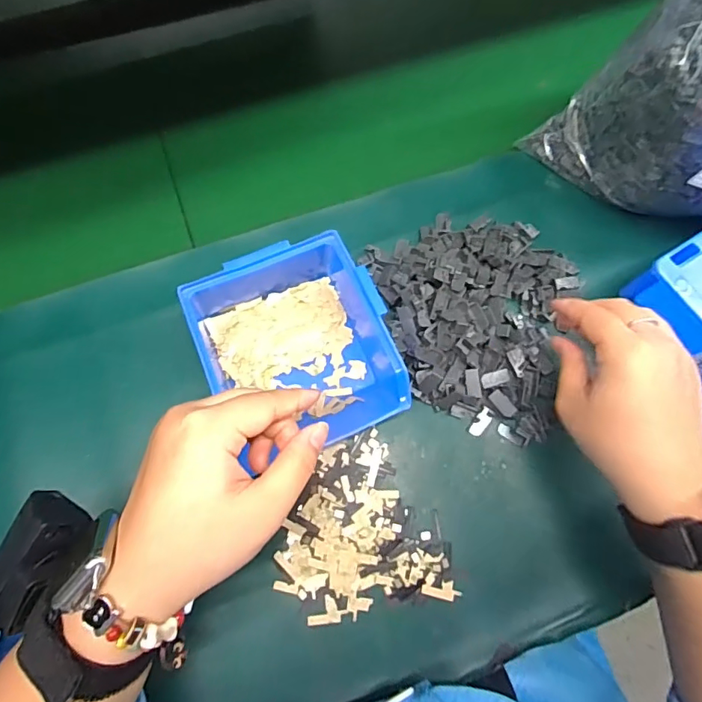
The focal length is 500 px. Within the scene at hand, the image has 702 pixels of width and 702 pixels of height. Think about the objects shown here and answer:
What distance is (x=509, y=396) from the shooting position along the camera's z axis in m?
0.382

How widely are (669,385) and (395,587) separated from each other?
0.212 m

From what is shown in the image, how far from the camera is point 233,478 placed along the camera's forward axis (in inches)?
9.17

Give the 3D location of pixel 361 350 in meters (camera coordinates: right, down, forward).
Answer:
(0.007, -0.001, 0.394)

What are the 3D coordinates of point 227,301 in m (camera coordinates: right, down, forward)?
(-0.098, -0.039, 0.386)

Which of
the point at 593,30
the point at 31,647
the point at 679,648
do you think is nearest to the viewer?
the point at 31,647

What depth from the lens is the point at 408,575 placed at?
356mm

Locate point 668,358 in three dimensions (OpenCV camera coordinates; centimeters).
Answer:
(18.0, 0.4, 30.0)

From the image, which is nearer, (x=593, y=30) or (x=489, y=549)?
(x=489, y=549)

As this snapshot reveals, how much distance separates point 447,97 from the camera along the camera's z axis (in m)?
0.487

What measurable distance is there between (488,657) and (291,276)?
11.73 inches

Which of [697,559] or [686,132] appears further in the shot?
[686,132]

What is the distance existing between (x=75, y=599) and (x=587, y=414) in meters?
0.287

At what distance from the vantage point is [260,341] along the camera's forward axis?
1.251 feet

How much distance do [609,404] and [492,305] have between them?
4.89 inches

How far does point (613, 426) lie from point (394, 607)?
0.185 meters

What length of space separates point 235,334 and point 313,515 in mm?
144

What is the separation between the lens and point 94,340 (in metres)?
0.388

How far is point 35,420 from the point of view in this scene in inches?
14.65

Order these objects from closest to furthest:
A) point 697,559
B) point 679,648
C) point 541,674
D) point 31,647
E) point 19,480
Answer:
point 31,647 → point 697,559 → point 679,648 → point 19,480 → point 541,674

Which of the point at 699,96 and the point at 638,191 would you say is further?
the point at 638,191

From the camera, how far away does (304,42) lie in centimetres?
58.3

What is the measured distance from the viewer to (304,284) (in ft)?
1.315
